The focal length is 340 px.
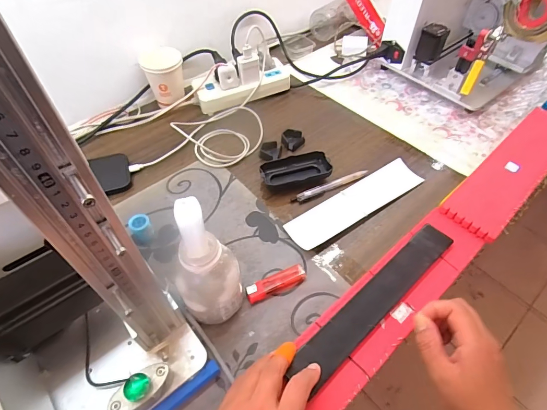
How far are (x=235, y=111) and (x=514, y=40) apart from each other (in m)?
0.613

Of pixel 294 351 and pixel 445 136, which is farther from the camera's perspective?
pixel 445 136

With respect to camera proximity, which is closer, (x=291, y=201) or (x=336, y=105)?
(x=291, y=201)

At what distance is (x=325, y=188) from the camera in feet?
1.744

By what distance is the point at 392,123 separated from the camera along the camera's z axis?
2.095ft

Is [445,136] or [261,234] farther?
[445,136]

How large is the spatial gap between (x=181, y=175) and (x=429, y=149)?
16.97 inches

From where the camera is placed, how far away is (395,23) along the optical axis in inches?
26.85

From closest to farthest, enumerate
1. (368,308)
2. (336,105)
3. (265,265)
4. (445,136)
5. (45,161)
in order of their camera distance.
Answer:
(45,161) < (368,308) < (265,265) < (445,136) < (336,105)

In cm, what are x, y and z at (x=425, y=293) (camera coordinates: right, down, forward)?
(18.7, 10.9, 41.3)

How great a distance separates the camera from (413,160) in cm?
57.6

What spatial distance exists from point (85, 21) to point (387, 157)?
53.2 cm

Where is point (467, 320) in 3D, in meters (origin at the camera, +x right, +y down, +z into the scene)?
(0.192, 0.114, 0.331)

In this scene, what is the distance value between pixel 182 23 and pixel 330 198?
1.435ft

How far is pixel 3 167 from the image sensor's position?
0.165 m

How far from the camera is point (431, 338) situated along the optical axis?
1.108 ft

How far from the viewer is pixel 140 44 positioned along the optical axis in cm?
61.7

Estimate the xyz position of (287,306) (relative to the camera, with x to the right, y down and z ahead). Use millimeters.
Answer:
(18, 126, 419)

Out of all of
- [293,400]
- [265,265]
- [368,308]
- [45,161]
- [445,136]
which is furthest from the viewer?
[445,136]

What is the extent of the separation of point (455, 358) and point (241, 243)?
0.929 ft

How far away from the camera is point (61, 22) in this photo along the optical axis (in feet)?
1.673

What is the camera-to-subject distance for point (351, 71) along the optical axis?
2.415 feet

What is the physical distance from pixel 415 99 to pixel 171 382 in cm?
65.7
